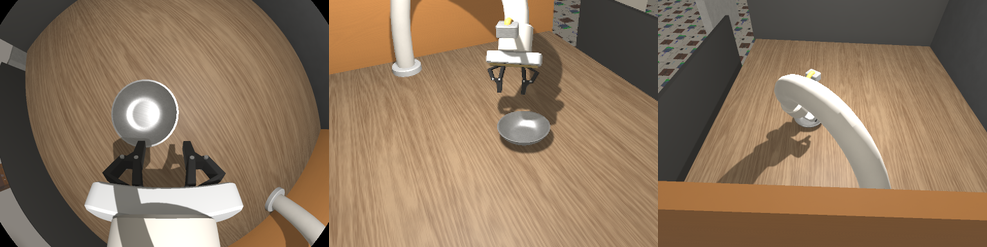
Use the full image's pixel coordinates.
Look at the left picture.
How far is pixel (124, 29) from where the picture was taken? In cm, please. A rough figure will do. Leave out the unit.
23
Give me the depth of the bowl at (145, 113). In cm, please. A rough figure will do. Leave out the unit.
22
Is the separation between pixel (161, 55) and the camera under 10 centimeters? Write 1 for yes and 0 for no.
0
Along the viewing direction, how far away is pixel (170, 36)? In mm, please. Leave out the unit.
228
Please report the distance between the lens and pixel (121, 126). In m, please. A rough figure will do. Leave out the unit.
0.21
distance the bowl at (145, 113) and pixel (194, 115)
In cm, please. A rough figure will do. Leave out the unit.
10
